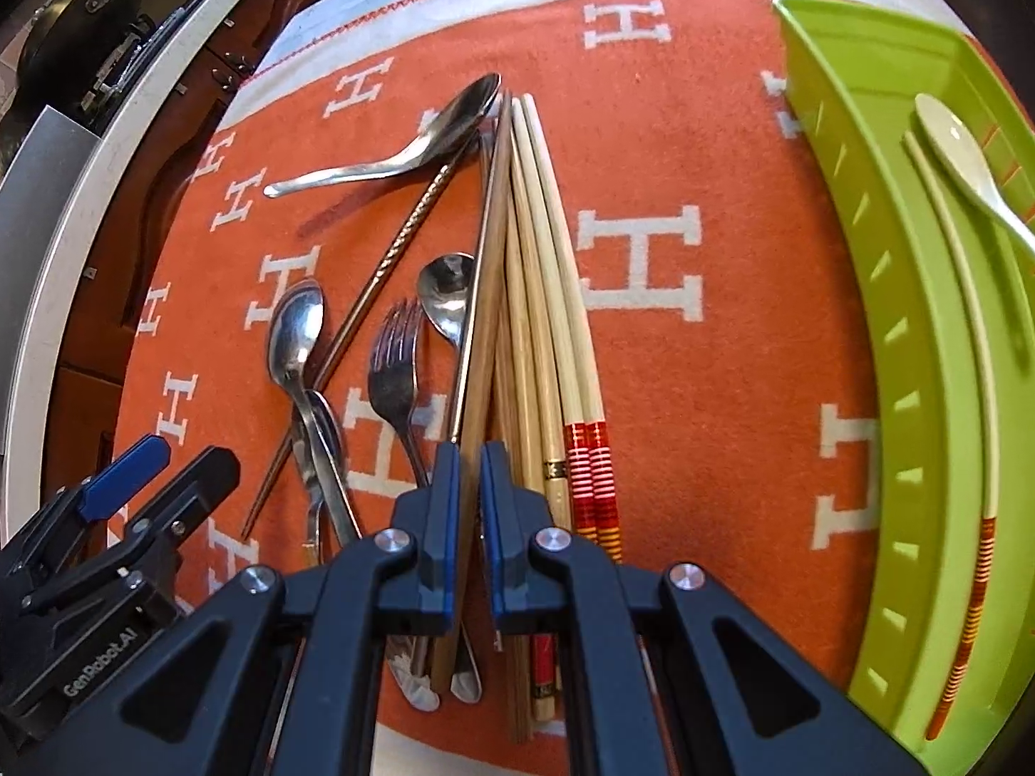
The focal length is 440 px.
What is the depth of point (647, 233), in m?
0.14
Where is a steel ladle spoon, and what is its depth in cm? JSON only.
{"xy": [452, 125], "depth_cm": 18.4}
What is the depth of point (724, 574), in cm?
10.0
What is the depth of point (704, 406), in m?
0.12
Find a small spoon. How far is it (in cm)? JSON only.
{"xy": [449, 295], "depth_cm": 15.8}
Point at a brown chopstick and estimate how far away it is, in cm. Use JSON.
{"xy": [488, 291], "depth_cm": 14.9}
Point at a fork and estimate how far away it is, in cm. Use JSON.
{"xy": [395, 377], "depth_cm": 14.8}
